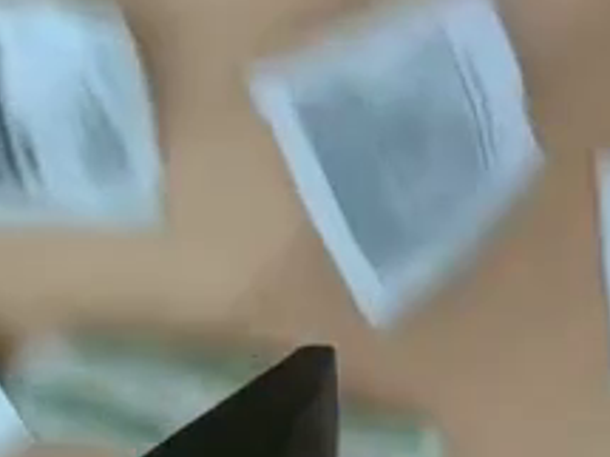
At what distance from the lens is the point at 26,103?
0.183m

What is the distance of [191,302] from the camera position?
199 mm

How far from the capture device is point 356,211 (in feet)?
0.615

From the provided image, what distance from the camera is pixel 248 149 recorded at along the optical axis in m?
0.188

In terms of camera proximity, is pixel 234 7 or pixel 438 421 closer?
pixel 234 7

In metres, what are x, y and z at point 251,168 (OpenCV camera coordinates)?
(-0.010, -0.012, 0.189)

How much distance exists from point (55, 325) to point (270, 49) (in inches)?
2.94

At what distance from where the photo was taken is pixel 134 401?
0.662 ft

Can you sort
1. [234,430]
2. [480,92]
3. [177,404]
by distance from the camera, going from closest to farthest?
[234,430] → [480,92] → [177,404]

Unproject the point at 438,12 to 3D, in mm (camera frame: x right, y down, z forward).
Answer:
(26, -42, 176)

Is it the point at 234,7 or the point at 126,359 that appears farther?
the point at 126,359

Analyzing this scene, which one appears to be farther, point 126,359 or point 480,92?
point 126,359

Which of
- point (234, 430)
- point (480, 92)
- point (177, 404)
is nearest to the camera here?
point (234, 430)

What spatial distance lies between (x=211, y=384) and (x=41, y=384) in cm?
3.5

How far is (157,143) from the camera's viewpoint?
0.189 meters

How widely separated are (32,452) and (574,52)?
0.143 metres

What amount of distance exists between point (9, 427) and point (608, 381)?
0.129m

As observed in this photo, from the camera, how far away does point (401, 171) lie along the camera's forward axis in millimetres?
184

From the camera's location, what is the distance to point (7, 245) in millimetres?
199

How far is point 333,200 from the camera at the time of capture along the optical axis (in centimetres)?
18.7

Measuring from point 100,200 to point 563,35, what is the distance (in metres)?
0.098

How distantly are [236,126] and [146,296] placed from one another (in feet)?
0.137

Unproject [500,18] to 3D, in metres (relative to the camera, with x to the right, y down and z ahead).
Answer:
(0.039, -0.041, 0.177)
